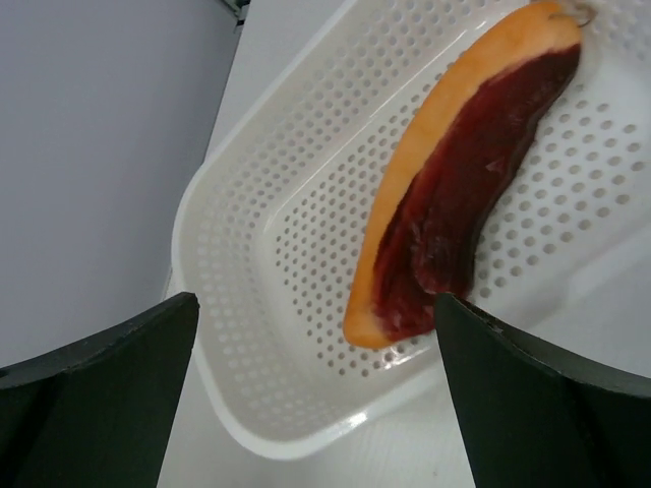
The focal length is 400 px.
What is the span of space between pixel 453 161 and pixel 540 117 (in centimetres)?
6.3

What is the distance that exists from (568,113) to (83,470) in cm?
30.2

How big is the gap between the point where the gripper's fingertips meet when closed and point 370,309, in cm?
13.5

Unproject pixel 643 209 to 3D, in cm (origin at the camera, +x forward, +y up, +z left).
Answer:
(22.2, 2.1, -17.9)

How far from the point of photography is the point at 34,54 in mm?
406

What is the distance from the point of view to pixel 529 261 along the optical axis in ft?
0.822

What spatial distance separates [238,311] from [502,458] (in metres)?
0.269

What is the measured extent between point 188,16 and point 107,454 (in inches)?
22.78

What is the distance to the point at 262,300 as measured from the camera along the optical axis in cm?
36.1

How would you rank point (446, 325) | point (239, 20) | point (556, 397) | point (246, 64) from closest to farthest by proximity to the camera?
1. point (556, 397)
2. point (446, 325)
3. point (246, 64)
4. point (239, 20)

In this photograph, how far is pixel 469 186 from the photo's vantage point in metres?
0.261

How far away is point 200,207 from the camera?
345 mm

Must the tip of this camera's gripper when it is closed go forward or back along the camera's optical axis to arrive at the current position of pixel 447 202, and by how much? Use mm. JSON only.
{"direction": "forward", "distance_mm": 116}

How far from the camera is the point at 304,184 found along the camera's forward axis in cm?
37.2

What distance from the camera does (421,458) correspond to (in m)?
0.268

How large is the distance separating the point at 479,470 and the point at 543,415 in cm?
4.2

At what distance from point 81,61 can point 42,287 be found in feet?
0.846

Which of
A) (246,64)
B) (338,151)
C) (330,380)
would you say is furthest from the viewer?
(246,64)

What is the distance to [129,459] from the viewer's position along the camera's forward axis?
0.318 feet

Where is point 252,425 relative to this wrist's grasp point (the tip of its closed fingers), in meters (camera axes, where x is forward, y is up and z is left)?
(0.108, -0.095, 0.043)

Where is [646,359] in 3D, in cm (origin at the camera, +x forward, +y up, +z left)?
(21.2, -6.0, -17.3)

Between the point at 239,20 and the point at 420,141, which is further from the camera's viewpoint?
the point at 239,20

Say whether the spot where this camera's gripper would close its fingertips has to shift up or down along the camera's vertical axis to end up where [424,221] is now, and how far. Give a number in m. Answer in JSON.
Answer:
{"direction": "up", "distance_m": 0.038}

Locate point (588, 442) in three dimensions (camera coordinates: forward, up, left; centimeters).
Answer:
(6.5, -3.2, -4.4)

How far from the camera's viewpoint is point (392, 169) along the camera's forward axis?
294 millimetres

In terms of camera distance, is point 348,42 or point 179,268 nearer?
point 348,42
